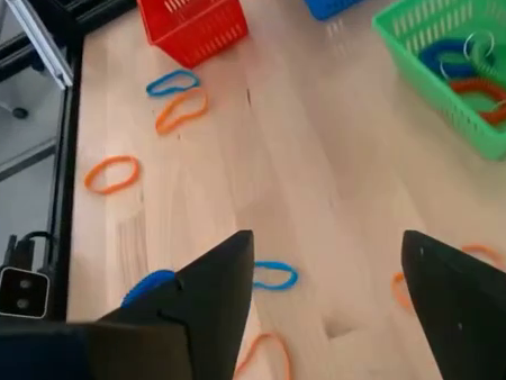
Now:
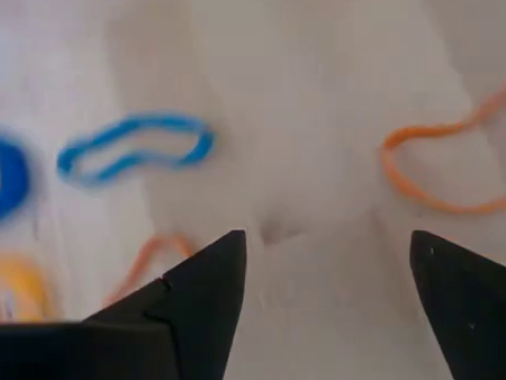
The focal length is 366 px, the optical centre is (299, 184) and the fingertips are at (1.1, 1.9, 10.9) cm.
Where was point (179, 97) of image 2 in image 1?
[279, 251]
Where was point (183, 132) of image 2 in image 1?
[282, 270]
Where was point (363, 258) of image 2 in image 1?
[386, 345]
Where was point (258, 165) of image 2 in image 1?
[324, 290]
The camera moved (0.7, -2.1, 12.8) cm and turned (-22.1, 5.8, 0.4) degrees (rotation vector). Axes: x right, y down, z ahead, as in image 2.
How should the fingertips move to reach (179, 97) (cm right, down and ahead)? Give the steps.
In image 1: (279, 251)
Lens distortion: small
With the camera's turn undone = (279, 251) rotated by (22.1, -5.8, -0.4) degrees = (241, 108)
Shift in x = 241 − 179 = 62 px
Pixels from centre = 241 − 299 = -58 px
Depth = (focal length × move right − pixels from centre × move ahead) / shift = (366 × 0.7 − (-58) × 12.8) / 62 = (256.2 − (-742.4)) / 62 = 998.6 / 62 = 16.1 cm
Right of the camera = (x − centre x) × depth / focal length = (179 − 299) × 16.1 / 366 = -5.3 cm
Down from the camera = (y − centre y) × depth / focal length = (97 − 184) × 16.1 / 366 = -3.8 cm
Offset = (right, down, depth) − fingertips = (-5.3, -3.8, 16.1) − (1.1, 1.9, 10.9) = (-6.4, -5.7, 5.2) cm
Would the fingertips close on that exact spot? no
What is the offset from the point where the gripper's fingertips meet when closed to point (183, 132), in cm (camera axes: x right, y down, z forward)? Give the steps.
In image 1: (282, 270)
Lens distortion: small
With the camera's turn undone = (282, 270) rotated by (22.1, -5.8, -0.4) degrees = (245, 127)
Shift in x = 245 − 183 = 62 px
Pixels from centre = 245 − 299 = -54 px
Depth = (focal length × move right − pixels from centre × move ahead) / shift = (366 × 0.7 − (-54) × 12.8) / 62 = (256.2 − (-691.2)) / 62 = 947.4 / 62 = 15.3 cm
Right of the camera = (x − centre x) × depth / focal length = (183 − 299) × 15.3 / 366 = -4.8 cm
Down from the camera = (y − centre y) × depth / focal length = (132 − 184) × 15.3 / 366 = -2.2 cm
Offset = (right, down, depth) − fingertips = (-4.8, -2.2, 15.3) − (1.1, 1.9, 10.9) = (-5.9, -4.1, 4.4) cm
Would the fingertips close on that exact spot? no
